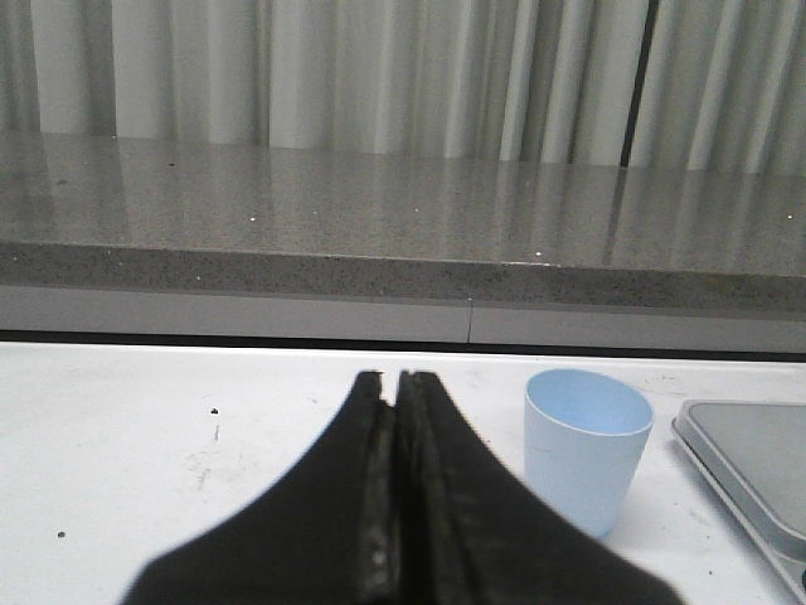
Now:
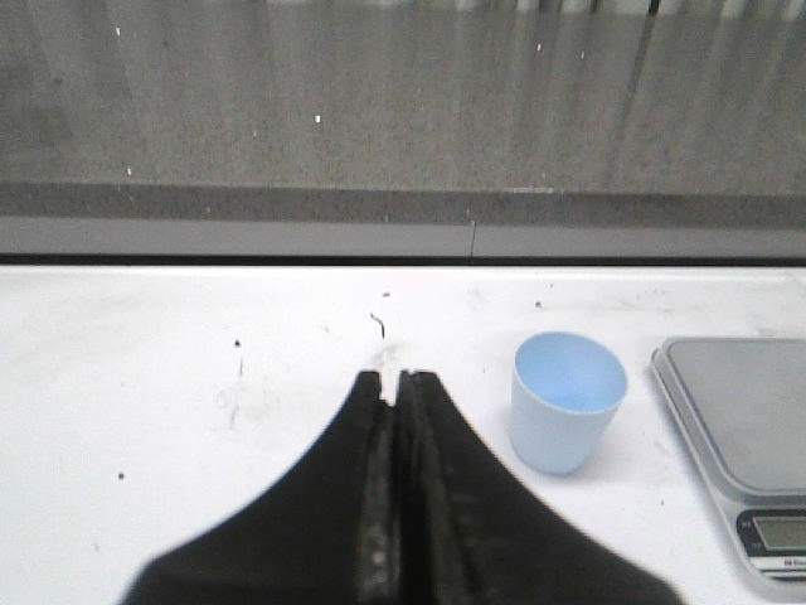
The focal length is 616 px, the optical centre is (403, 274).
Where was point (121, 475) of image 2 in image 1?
[62, 534]
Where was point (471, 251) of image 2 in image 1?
[468, 337]
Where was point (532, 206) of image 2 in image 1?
[530, 282]
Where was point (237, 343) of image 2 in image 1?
[214, 411]
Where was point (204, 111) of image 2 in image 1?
[203, 205]
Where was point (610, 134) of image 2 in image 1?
[600, 232]
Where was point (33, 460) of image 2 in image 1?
out of view
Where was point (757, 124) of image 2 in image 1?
[740, 231]
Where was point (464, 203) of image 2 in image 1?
[461, 277]
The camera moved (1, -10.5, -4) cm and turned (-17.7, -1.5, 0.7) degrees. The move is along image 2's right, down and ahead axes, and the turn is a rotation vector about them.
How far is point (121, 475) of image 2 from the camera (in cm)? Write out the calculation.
Match in image 1: (62, 534)
Lens distortion: small
With the camera's turn undone = (62, 534) rotated by (17.7, 1.5, -0.7) degrees = (109, 332)
Disparity in y = 332 - 475 = -143 px
Pixels from centre = 332 - 274 = 58 px
Depth = (focal length × move down - pixels from centre × move ahead) / disparity = (616 × (-10.5) - 58 × (-4)) / (-143) = (-6468 - (-232)) / (-143) = -6236 / (-143) = 43.6 cm
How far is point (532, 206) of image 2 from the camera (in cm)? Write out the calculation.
Match in image 1: (530, 282)
Lens distortion: small
With the camera's turn undone = (530, 282) rotated by (17.7, 1.5, -0.7) degrees = (552, 84)
Disparity in y = 84 - 206 = -122 px
Pixels from centre = 84 - 274 = -190 px
Depth = (focal length × move down - pixels from centre × move ahead) / disparity = (616 × (-10.5) - (-190) × (-4)) / (-122) = (-6468 - 760) / (-122) = -7228 / (-122) = 59.2 cm
